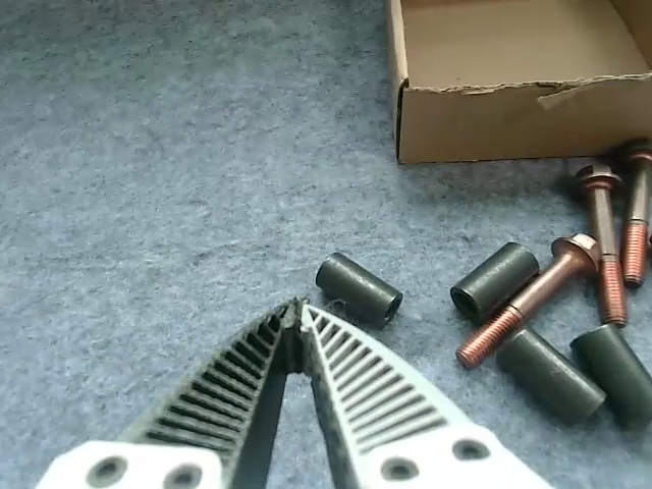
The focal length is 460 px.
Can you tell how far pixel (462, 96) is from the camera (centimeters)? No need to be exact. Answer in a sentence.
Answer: The distance from the camera to pixel (462, 96) is 20 cm.
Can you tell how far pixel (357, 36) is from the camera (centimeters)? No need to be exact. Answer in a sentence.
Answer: The distance from the camera to pixel (357, 36) is 31 cm.
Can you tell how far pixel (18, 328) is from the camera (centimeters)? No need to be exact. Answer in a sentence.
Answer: The distance from the camera to pixel (18, 328) is 21 cm.
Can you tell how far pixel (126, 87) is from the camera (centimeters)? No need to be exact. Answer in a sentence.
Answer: The distance from the camera to pixel (126, 87) is 30 cm.
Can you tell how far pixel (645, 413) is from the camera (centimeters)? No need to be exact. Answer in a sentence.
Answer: The distance from the camera to pixel (645, 413) is 16 cm.
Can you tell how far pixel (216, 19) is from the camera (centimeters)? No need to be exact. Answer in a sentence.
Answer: The distance from the camera to pixel (216, 19) is 33 cm.
